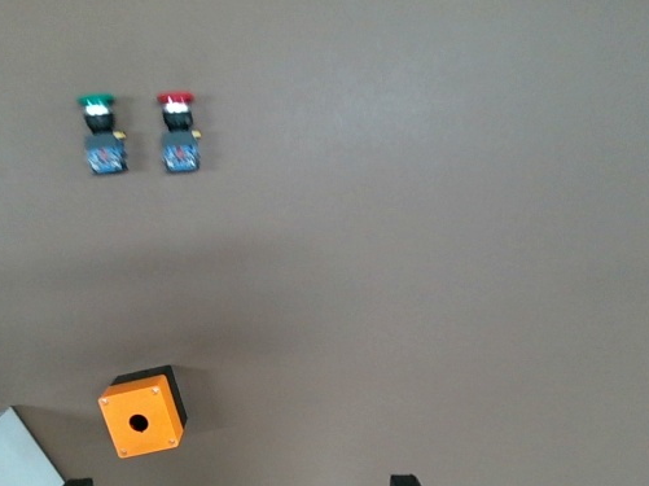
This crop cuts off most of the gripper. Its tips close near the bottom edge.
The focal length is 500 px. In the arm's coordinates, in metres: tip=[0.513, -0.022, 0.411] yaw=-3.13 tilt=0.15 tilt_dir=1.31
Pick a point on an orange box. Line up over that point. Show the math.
Orange box: pixel (145, 416)
Going straight down, the gripper lands at: (278, 258)
Error right in the image: about -0.149 m
Error up in the image: about -0.169 m
Image right, in the arm's axes = (cos(yaw), sin(yaw)) = (cos(-3.13), sin(-3.13)) = (-1.000, -0.012)
Image up, in the arm's axes = (-sin(yaw), cos(yaw)) = (0.012, -1.000)
Move = error right * image right + error up * image up = -0.149 * (-1.000, -0.012) + (-0.169) * (0.012, -1.000) = (0.147, 0.171) m
New position = tip + move = (0.513, -0.022) + (0.147, 0.171) = (0.660, 0.149) m
Length of the move = sqrt(0.147^2 + 0.171^2) = 0.225 m
Lined up already (within 0.02 m)? 0.225 >= 0.02, so no
